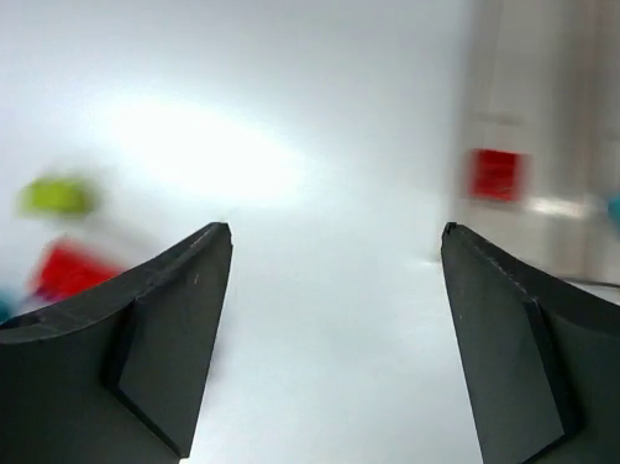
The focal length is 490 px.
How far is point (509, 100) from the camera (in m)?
0.355
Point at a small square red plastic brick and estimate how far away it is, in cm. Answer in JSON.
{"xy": [495, 170], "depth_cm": 32.3}
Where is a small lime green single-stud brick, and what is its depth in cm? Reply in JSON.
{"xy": [51, 195], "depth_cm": 32.8}
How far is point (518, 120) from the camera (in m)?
0.351
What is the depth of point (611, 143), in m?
0.346
